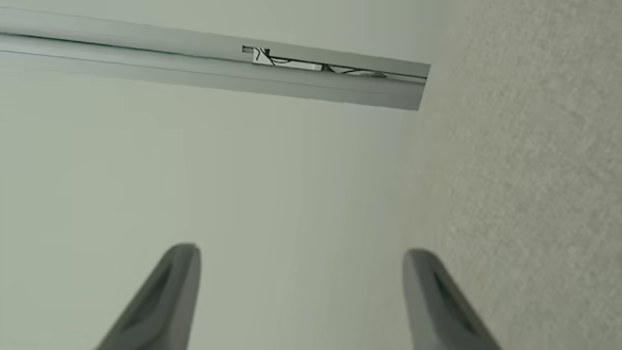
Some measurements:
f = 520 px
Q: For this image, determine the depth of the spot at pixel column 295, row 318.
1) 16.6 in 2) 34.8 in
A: 2
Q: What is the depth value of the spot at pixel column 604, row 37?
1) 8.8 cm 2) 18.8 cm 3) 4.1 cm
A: 2
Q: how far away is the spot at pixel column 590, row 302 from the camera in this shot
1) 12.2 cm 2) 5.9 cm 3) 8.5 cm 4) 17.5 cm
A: 4
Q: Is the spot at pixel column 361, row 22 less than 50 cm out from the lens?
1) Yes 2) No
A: 2
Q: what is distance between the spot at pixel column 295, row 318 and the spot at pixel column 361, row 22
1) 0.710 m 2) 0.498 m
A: 2
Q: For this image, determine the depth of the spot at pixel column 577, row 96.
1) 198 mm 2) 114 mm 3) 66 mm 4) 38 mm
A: 1
